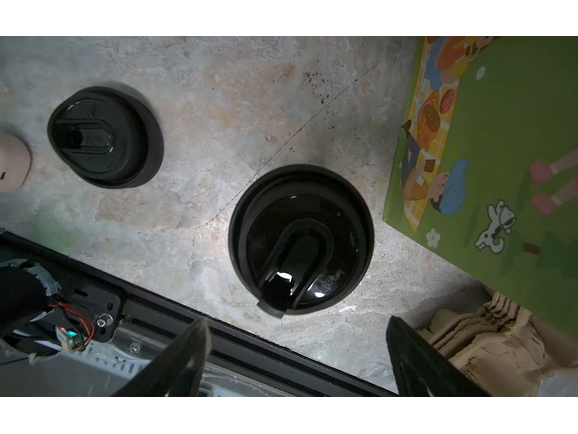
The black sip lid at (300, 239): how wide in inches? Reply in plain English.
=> Probably around 3.3 inches.
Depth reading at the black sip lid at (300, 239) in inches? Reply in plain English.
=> Somewhere near 4.3 inches.
